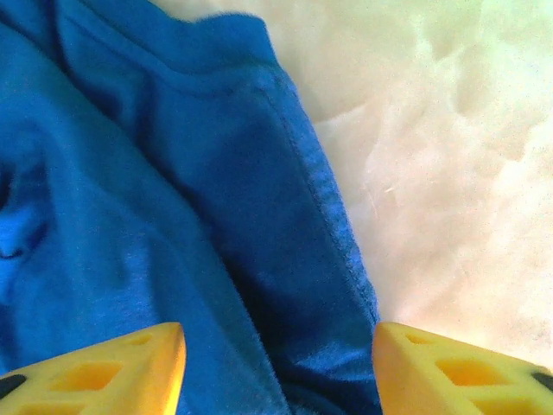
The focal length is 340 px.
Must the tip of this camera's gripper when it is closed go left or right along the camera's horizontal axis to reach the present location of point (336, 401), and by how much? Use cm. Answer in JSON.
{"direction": "right", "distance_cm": 1.9}

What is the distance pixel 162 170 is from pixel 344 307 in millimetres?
79

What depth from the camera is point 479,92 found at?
0.297ft

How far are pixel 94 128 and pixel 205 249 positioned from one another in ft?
0.195

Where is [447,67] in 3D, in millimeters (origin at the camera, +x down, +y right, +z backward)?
(-40, 47, -93)

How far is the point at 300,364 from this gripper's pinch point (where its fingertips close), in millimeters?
25

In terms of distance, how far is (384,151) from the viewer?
0.335 feet

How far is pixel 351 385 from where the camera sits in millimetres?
106

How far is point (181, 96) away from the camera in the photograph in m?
0.119

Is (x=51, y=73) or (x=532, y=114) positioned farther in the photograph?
(x=51, y=73)

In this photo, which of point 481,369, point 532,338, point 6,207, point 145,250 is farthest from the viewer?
point 6,207

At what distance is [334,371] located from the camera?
0.107 m

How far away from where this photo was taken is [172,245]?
118 mm

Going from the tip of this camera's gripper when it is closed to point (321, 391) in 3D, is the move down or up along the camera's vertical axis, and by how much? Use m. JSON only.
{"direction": "down", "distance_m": 0.024}

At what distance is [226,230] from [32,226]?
3.67 inches

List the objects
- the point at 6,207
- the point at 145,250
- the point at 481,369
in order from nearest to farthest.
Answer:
the point at 481,369, the point at 145,250, the point at 6,207

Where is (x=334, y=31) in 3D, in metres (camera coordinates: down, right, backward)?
(-0.055, 0.018, -0.104)

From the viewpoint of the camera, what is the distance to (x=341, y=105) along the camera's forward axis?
0.347 ft

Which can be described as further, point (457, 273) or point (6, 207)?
point (6, 207)

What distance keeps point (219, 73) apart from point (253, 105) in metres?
0.017

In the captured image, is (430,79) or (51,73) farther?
(51,73)

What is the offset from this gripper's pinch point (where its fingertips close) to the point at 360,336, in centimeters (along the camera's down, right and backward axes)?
(0.3, 2.5, -1.0)

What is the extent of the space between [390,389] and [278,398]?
0.135ft

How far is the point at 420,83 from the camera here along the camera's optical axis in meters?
0.096

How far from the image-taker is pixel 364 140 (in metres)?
0.104

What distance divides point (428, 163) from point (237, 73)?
64 mm

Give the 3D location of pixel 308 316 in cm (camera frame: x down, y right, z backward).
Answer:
(3.4, 1.0, -10.9)
